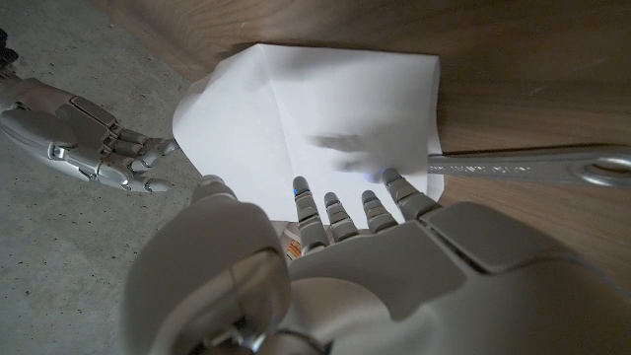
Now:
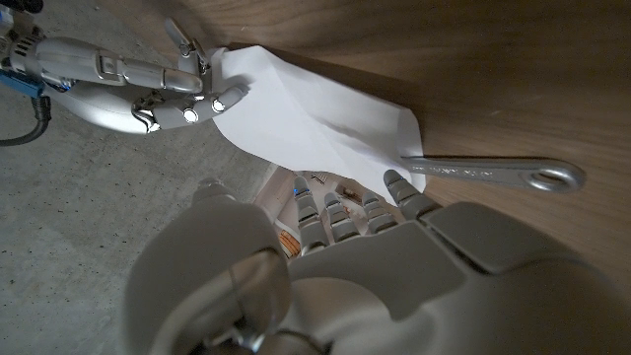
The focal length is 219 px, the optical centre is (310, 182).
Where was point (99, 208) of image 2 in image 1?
[111, 219]
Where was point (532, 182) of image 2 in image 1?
[586, 177]
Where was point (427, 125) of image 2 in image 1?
[447, 116]
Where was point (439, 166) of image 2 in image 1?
[462, 163]
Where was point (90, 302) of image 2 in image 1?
[101, 313]
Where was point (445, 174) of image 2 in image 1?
[469, 172]
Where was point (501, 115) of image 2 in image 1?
[546, 93]
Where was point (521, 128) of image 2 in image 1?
[573, 107]
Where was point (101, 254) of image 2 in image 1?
[112, 265]
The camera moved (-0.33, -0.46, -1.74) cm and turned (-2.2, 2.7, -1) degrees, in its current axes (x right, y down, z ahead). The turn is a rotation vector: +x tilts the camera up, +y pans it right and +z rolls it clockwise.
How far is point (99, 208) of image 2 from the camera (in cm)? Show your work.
In image 1: (111, 219)
Lens distortion: small
Without the rotation = (111, 219) rotated by (2.2, -2.7, 1) degrees = (92, 208)
Parallax in x = 92 - 99 = -7 px, too small to triangulate
Depth ≈ 67.2 cm
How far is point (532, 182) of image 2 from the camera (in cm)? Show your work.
In image 1: (586, 177)
Lens distortion: small
Without the rotation = (586, 177) rotated by (2.2, -2.7, 1) degrees = (561, 174)
Parallax in x = 561 - 532 = 29 px
Pixels from centre = 561 - 310 = 251 px
Depth = (focal length · move right - pixels from centre · move ahead) / parallax = (219 · (-0.33) - 251 · (-1.74)) / 29 = (-72.27 - (-436.74)) / 29 = 364.47 / 29 = 12.6 cm
